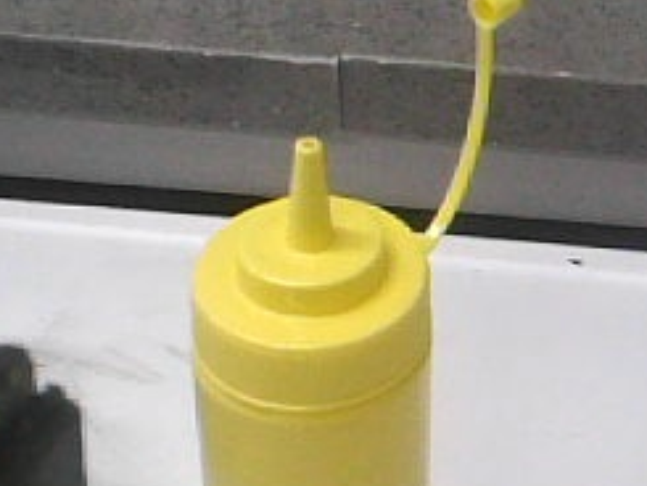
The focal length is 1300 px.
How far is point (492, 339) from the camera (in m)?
0.54
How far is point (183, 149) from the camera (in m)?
0.59
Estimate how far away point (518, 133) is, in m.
0.56
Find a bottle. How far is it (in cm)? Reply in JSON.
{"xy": [312, 281], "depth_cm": 31.1}
